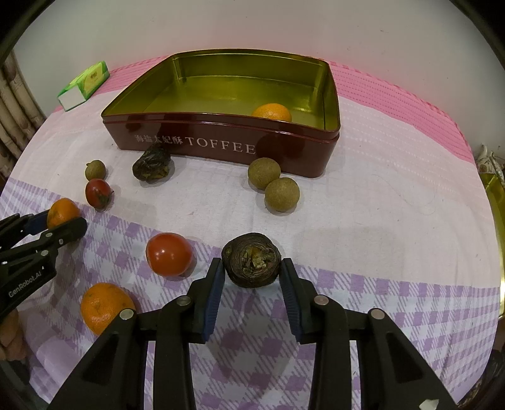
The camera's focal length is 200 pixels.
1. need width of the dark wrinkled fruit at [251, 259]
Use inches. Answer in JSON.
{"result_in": 1.3}
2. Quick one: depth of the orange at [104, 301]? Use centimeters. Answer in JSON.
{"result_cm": 8.7}
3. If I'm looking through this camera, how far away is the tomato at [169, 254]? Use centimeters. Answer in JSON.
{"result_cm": 10.6}
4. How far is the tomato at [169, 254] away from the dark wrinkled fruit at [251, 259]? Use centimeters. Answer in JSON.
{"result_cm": 4.8}
